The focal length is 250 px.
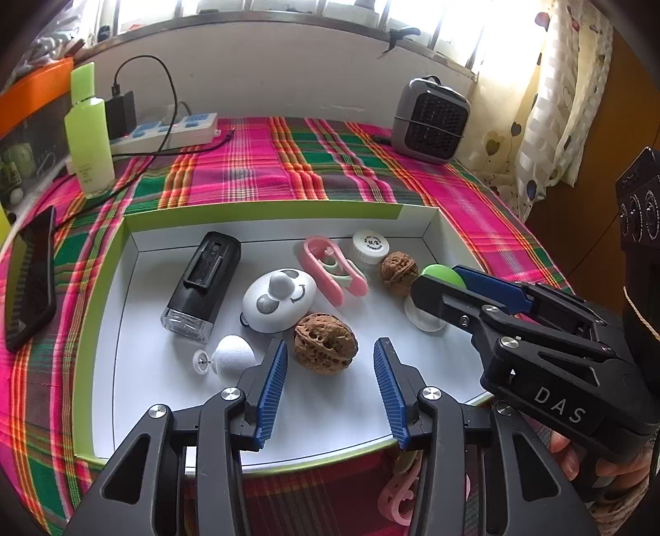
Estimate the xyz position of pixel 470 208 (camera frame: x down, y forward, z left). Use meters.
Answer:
(-0.097, 0.292, -0.187)

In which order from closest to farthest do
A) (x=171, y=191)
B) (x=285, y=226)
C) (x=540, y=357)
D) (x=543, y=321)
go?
1. (x=540, y=357)
2. (x=543, y=321)
3. (x=285, y=226)
4. (x=171, y=191)

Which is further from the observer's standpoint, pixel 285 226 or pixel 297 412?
pixel 285 226

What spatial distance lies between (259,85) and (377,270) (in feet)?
1.505

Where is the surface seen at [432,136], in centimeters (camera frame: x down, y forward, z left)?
(-21.9, 32.0, -15.5)

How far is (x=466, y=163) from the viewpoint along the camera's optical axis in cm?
57.3

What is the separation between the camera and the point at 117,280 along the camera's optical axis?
11.5 centimetres

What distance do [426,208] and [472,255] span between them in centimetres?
5.5

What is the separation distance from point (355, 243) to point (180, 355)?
0.128m

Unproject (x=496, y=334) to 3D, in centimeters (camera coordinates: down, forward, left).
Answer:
(2.1, 8.2, -6.4)

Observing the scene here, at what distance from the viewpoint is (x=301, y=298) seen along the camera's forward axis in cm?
12.8

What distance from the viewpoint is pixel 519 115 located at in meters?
0.414

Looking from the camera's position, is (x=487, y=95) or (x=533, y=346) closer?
(x=533, y=346)

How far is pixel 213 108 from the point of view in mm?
378

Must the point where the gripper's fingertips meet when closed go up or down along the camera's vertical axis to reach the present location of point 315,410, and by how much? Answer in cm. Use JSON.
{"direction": "down", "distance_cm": 3.0}

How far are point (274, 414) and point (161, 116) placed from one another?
552mm

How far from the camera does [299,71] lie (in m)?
0.375

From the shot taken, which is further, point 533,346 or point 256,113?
point 256,113

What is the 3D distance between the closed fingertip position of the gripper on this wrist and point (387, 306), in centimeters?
5.3

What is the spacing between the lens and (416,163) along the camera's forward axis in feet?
1.137

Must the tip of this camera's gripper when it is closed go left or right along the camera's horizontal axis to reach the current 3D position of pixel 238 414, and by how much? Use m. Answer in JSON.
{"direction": "left", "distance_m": 0.030}

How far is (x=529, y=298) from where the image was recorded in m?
0.117

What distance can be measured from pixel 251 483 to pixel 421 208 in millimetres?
214

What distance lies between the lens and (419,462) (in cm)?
9.1

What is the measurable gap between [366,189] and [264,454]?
24.2 centimetres

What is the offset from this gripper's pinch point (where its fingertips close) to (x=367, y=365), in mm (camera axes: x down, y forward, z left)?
(13, 5, -21)

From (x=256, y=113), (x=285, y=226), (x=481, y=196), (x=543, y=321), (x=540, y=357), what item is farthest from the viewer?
(x=256, y=113)
